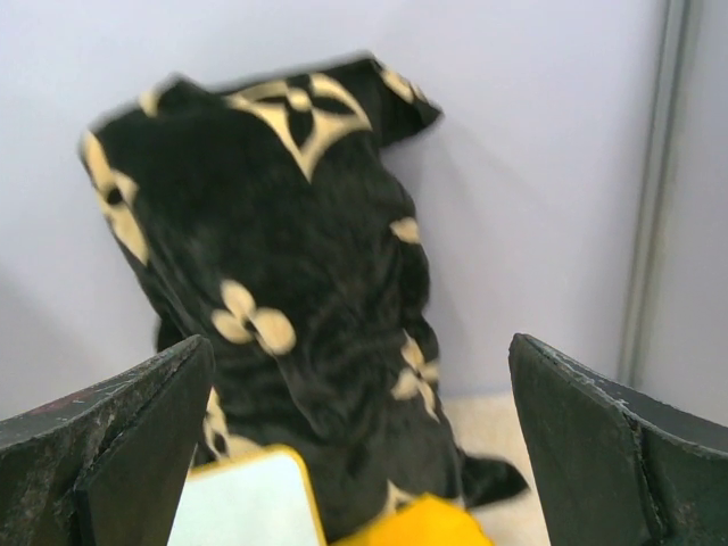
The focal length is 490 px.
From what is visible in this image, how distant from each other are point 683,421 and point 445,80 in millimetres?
623

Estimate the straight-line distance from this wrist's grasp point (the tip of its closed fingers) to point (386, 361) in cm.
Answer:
45.6

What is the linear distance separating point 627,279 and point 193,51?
70.6cm

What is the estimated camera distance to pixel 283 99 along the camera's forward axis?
0.522 metres

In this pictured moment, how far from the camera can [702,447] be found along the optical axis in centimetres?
6.7

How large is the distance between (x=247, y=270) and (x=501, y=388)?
1.771 feet

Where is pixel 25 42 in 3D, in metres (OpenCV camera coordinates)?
(-0.435, -0.297, 0.637)

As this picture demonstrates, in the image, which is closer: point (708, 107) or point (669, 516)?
point (669, 516)

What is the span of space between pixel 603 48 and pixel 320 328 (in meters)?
0.494

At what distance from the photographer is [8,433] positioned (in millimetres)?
71

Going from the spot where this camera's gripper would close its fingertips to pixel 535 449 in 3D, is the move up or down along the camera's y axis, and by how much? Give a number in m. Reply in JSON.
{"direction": "down", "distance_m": 0.024}

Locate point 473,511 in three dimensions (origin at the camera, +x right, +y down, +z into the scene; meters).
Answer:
(0.150, 0.325, 0.663)

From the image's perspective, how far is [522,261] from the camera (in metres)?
0.751

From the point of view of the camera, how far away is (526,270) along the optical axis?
75.7 cm

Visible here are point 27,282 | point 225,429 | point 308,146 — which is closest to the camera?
point 308,146

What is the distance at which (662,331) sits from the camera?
0.700m

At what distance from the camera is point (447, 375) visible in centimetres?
85.6

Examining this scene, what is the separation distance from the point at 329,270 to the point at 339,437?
18.9 centimetres

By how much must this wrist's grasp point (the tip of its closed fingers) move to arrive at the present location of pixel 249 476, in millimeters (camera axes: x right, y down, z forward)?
(-109, 174, 325)

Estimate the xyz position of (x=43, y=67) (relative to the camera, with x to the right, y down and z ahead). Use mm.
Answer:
(-421, -270, 650)

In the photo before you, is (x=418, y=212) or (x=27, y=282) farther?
(x=27, y=282)

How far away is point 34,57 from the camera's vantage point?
25.39 inches

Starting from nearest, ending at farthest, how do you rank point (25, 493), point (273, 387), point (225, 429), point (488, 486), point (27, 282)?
point (25, 493) → point (273, 387) → point (225, 429) → point (488, 486) → point (27, 282)

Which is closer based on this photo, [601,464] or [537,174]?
[601,464]

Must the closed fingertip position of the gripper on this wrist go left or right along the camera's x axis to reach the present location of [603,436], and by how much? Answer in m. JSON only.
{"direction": "right", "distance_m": 0.044}

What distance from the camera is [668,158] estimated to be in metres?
0.634
